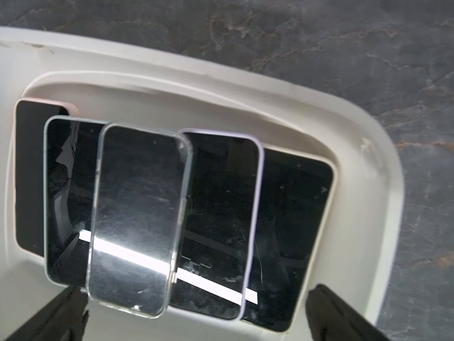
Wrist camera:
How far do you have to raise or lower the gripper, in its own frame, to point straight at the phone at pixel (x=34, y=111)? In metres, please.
Up: 0.032 m.
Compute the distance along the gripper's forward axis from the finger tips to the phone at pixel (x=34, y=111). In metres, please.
0.155 m.
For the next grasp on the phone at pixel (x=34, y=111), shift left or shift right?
Left.
